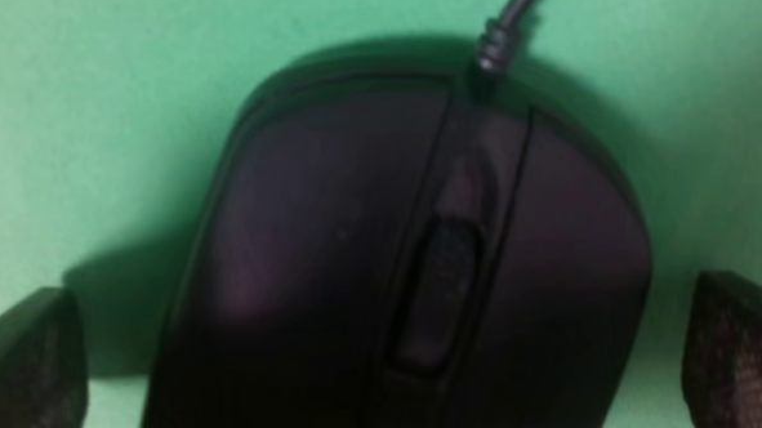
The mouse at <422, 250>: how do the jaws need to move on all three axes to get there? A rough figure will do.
0 cm right, 2 cm up, 2 cm back.

